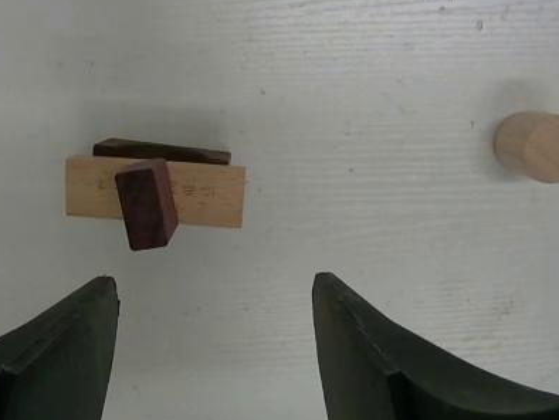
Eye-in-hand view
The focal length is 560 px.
A crop window starts centred on the image; to bring it closer to the pale beige cylinder at pixel (x=545, y=146), should it slide right or left? Answer: Right
From the camera's view, is it untrue that the pale beige cylinder at pixel (x=545, y=146) is not to the left of the dark brown wooden block at pixel (x=112, y=146)? Answer: No
